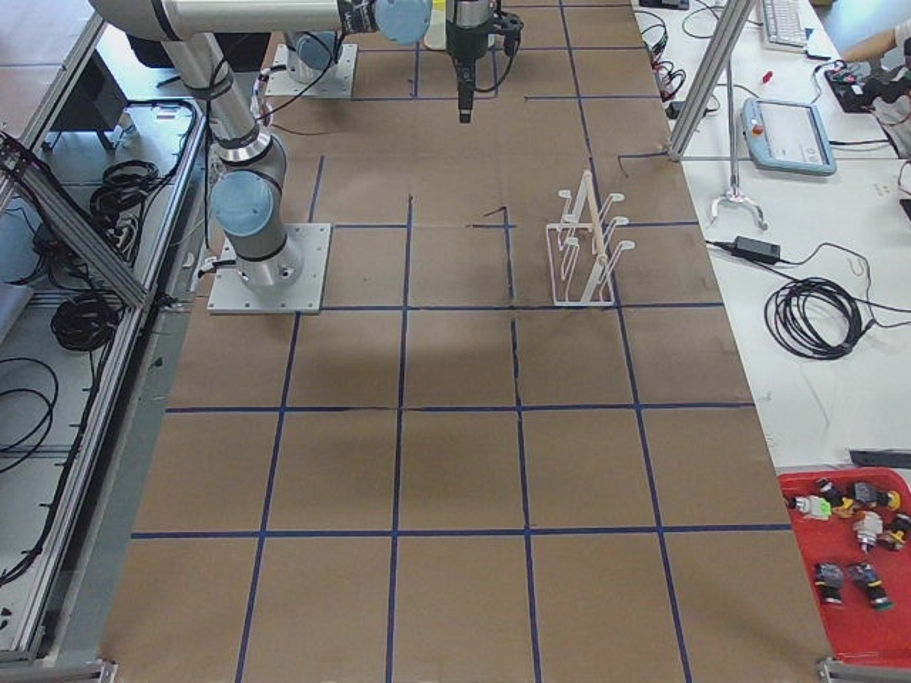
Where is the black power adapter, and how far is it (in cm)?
(749, 245), 133.0 cm
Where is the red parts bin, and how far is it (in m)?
(853, 524), 1.000 m
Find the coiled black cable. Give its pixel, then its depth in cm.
(812, 319), 121.9 cm
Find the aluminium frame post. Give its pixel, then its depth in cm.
(730, 29), 109.8 cm
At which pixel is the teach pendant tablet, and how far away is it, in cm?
(783, 137), 151.9 cm
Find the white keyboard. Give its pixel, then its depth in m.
(786, 30), 1.765 m
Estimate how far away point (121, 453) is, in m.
1.853
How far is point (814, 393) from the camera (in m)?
1.146
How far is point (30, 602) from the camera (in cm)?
148.7
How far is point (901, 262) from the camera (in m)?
1.323
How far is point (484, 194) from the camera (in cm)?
135.0
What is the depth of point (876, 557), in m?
0.978
